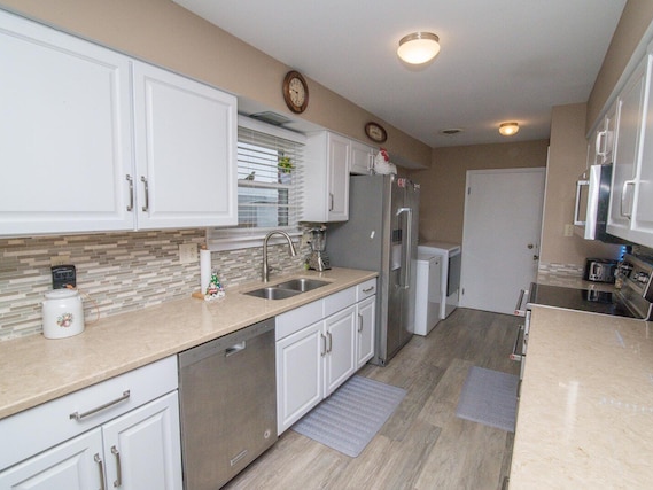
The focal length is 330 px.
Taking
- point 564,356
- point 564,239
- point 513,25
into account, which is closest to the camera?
point 564,356

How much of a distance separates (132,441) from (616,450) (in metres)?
1.49

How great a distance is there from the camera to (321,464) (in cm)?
189

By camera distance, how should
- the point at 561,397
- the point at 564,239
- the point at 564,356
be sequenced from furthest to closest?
1. the point at 564,239
2. the point at 564,356
3. the point at 561,397

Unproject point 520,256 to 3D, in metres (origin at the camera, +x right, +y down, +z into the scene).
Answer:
(2.63, 0.15, 4.50)

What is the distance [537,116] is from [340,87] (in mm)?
2085

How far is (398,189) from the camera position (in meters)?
3.05

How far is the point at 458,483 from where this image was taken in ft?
5.77

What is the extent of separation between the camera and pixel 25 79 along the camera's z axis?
1143 millimetres

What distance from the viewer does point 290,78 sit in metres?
2.24

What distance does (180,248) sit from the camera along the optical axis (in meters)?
2.00

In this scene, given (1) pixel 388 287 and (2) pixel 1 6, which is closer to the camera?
(2) pixel 1 6

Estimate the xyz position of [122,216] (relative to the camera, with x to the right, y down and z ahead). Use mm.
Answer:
(-872, -123, 1436)

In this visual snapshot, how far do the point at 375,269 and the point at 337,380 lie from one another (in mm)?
1000

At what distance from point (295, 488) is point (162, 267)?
1371 mm

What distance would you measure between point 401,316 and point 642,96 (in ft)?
8.14

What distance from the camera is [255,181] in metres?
2.48

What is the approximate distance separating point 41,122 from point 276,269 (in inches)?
69.8

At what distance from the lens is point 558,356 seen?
1.28 meters

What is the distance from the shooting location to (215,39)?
70.4 inches

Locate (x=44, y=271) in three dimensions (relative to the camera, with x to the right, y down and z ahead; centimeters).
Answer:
(-121, 11, 145)

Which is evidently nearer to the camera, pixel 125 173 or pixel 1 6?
pixel 1 6
